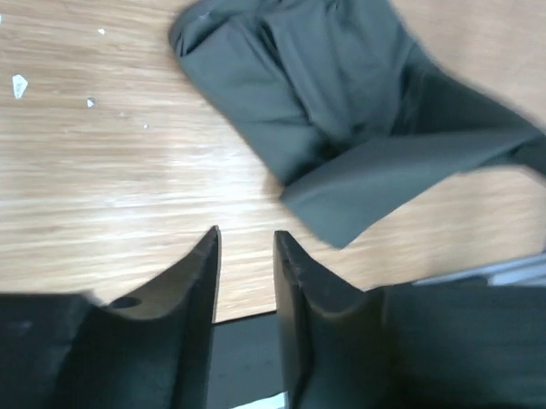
- What forward advance puts the fingertips level with the grey fabric at x=307, y=60, in cm?
- Around 21.8 centimeters forward.
- Whether the grey fabric at x=307, y=60 is to the gripper's right. (yes/no)
- Yes
